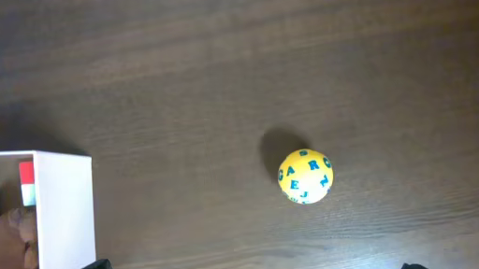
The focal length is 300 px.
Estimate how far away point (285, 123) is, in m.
0.41
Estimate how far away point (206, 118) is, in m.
0.41
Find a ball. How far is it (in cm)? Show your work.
Location: (306, 176)
Edge pixels: (305, 148), (305, 204)
Span in pixels = 204 - 148 = 56 px
Actual span: about 6.4 cm
Distance = focal length * actual span / span in pixels = 300 * 6.4 / 56 = 34.3 cm
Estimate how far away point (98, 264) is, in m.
0.09
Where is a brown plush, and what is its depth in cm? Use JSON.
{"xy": [7, 255], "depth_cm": 32.1}
